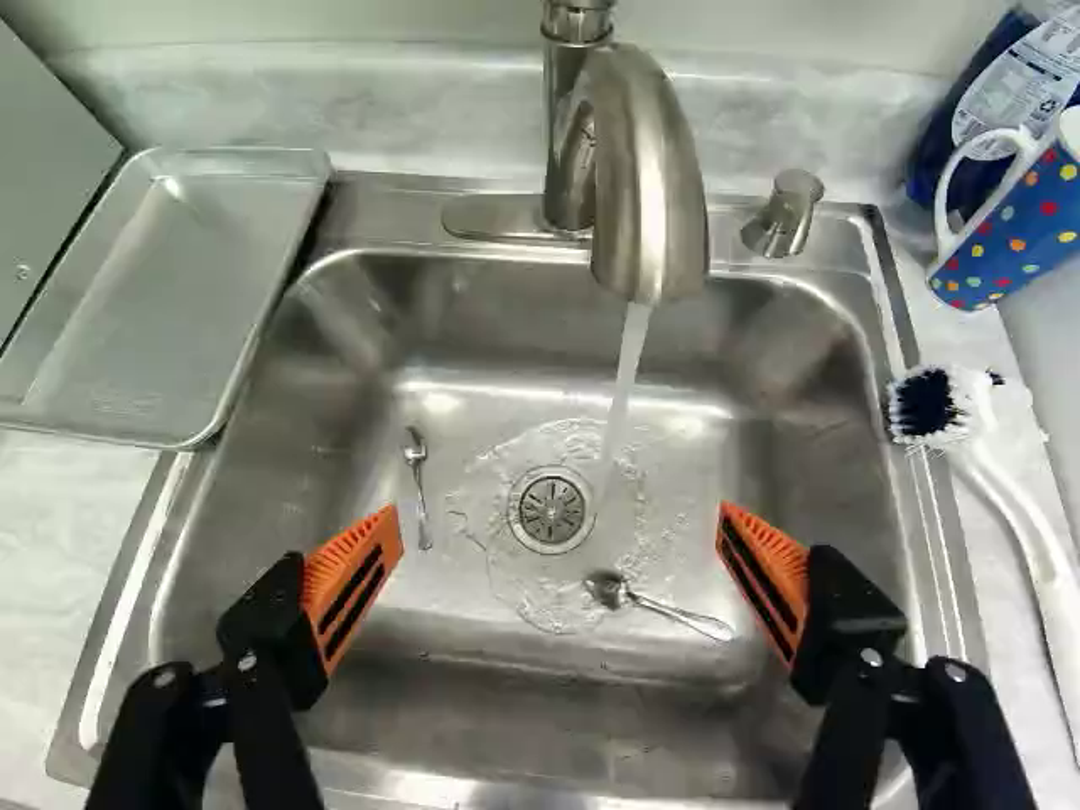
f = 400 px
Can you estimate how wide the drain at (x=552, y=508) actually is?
4.0 inches

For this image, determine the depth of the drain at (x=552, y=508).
20.4 inches

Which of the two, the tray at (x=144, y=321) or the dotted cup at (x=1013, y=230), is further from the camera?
the tray

